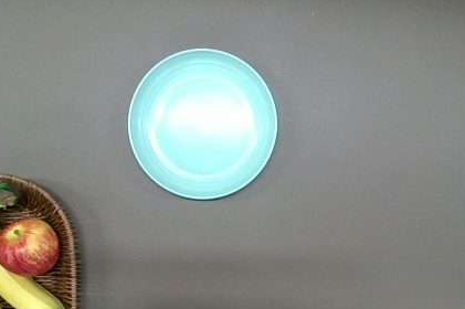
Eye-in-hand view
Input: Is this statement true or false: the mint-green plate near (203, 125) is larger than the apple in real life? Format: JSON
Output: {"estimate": "true"}
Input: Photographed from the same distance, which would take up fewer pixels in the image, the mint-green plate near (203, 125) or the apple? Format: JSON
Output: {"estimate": "the apple"}
